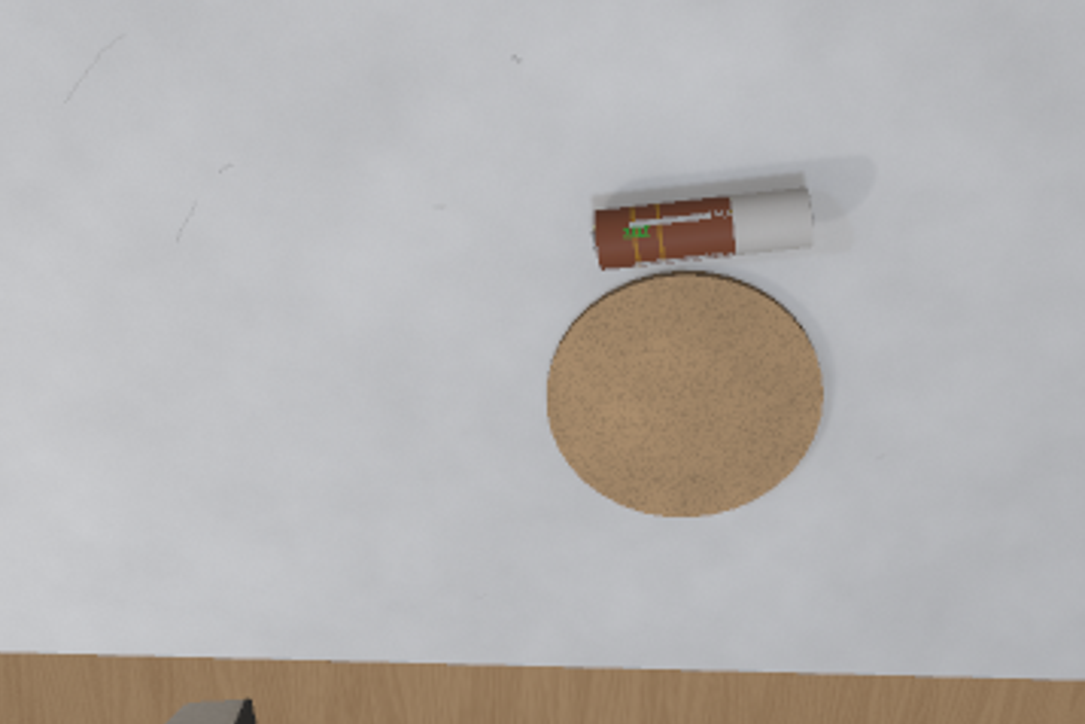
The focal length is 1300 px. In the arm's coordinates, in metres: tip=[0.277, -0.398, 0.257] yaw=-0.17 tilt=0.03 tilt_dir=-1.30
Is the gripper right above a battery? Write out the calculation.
Battery: pixel (703, 229)
Going straight down, the gripper lands at: (659, 106)
Error right in the image ≈ 0.012 m
Error up in the image ≈ -0.032 m
Image right, in the arm's axes = (cos(yaw), sin(yaw)) = (cos(-0.17), sin(-0.17)) = (0.986, -0.169)
Image up, in the arm's axes = (-sin(yaw), cos(yaw)) = (0.169, 0.986)
Move = error right * image right + error up * image up = 0.012 * (0.986, -0.169) + (-0.032) * (0.169, 0.986) = (0.006, -0.034) m
New position = tip + move = (0.277, -0.398) + (0.006, -0.034) = (0.283, -0.432) m
Length of the move = sqrt(0.006^2 + (-0.034)^2) = 0.035 m
Lined up (within 0.02 m)? 0.035 >= 0.02, so no
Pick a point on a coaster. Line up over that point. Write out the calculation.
Coaster: pixel (685, 393)
Going straight down, the gripper lands at: (659, 106)
Error right in the image ≈ 0.005 m
Error up in the image ≈ -0.095 m
Image right, in the arm's axes = (cos(yaw), sin(yaw)) = (cos(-0.17), sin(-0.17)) = (0.986, -0.169)
Image up, in the arm's axes = (-sin(yaw), cos(yaw)) = (0.169, 0.986)
Move = error right * image right + error up * image up = 0.005 * (0.986, -0.169) + (-0.095) * (0.169, 0.986) = (-0.011, -0.095) m
New position = tip + move = (0.277, -0.398) + (-0.011, -0.095) = (0.266, -0.493) m
Length of the move = sqrt((-0.011)^2 + (-0.095)^2) = 0.096 m
Lined up before moving (within 0.02 m)? 0.096 >= 0.02, so no
